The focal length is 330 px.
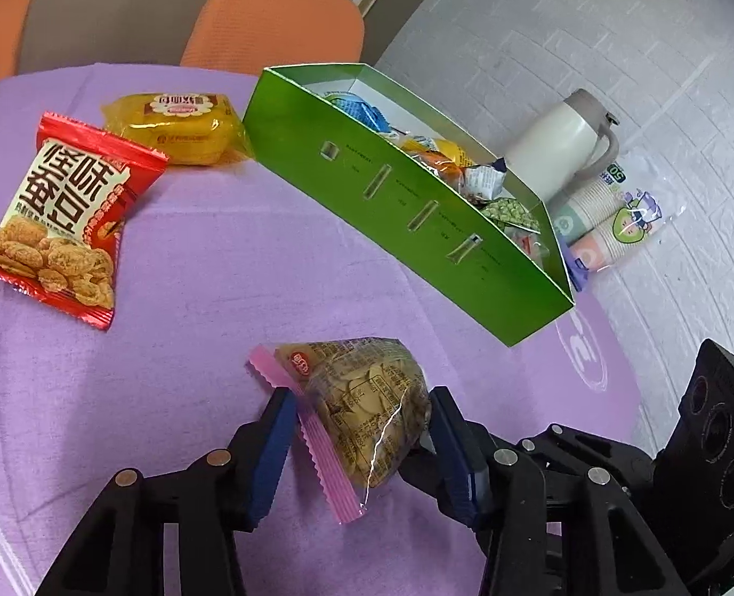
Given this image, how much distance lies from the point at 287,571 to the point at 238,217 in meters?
0.186

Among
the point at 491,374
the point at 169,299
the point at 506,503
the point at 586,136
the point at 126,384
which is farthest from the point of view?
the point at 586,136

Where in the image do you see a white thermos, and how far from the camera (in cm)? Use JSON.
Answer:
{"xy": [558, 144], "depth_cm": 44.2}

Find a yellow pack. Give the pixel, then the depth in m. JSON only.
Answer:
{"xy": [179, 117], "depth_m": 0.149}

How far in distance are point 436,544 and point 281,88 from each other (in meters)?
0.281

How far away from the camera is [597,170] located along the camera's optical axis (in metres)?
0.410

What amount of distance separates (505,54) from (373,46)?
47.3 centimetres

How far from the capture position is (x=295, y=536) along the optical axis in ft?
0.342

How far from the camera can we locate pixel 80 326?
0.330 feet

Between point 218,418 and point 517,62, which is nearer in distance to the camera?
point 218,418

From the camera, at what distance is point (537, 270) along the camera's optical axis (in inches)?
7.97

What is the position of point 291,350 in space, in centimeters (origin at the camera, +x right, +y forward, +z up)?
(-3.1, 13.2, -2.1)

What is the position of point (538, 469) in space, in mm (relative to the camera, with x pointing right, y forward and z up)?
(45, 68, -44)

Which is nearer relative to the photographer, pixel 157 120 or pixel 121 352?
pixel 121 352

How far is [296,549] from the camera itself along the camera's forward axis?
10.1 centimetres

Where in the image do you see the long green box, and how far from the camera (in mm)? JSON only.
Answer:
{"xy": [414, 235], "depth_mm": 220}

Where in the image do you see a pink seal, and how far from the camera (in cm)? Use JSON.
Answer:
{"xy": [325, 460], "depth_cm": 10.5}

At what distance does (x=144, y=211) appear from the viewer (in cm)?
14.8

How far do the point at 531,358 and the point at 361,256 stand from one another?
0.592 ft

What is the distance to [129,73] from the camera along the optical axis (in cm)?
20.4

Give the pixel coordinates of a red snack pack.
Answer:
(62, 213)

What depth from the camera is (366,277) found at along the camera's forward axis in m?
0.211
